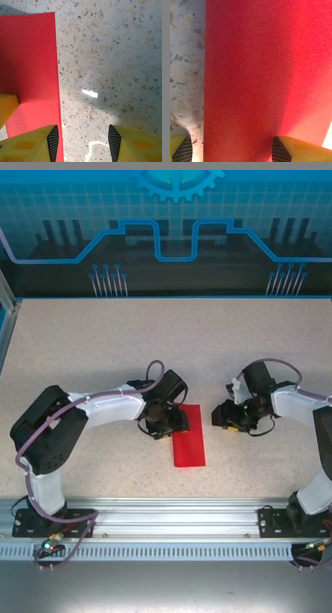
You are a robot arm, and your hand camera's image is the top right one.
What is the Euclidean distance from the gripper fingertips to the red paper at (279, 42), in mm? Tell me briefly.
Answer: The gap from the gripper tips to the red paper at (279, 42) is around 52mm.
